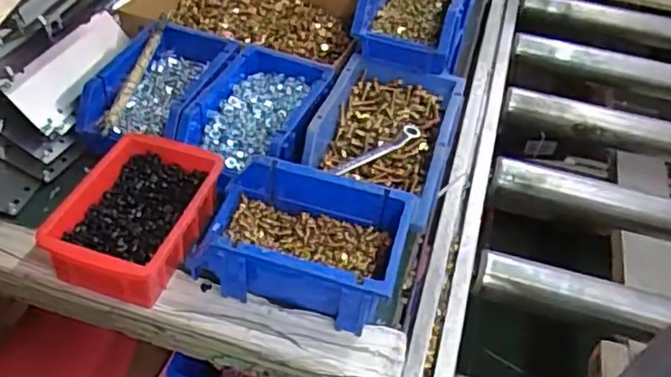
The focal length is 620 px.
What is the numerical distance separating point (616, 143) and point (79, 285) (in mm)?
659

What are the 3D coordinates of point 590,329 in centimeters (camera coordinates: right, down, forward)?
(34.8, 19.2, 85.0)

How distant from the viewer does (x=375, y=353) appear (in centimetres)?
48.3

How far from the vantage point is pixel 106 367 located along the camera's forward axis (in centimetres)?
84.3

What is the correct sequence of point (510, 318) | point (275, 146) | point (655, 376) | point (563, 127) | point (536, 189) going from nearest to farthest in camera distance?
point (655, 376) < point (275, 146) < point (536, 189) < point (563, 127) < point (510, 318)

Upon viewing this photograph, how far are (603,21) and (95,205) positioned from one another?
0.840 metres

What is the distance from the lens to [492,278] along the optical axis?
0.615 m

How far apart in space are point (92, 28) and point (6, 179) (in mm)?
194

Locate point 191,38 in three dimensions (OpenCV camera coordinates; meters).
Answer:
(-0.156, -0.162, 0.674)

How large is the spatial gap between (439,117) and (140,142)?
0.284 metres

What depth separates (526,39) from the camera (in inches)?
36.17

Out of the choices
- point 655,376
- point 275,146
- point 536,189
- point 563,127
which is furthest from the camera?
point 563,127

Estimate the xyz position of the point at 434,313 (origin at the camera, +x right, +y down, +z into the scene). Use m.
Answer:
(0.088, 0.111, 0.557)

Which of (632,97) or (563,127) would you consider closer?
(563,127)

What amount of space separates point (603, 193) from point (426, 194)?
279mm

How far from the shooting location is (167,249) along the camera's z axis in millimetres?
486

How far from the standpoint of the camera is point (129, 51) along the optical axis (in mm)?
660

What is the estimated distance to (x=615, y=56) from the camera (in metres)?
0.908

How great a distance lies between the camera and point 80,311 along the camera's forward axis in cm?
51.2

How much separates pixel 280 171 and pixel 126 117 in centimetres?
19.5

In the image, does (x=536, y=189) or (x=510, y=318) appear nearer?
(x=536, y=189)

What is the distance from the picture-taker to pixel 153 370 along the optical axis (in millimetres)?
835

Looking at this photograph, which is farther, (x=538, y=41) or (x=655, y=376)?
(x=538, y=41)
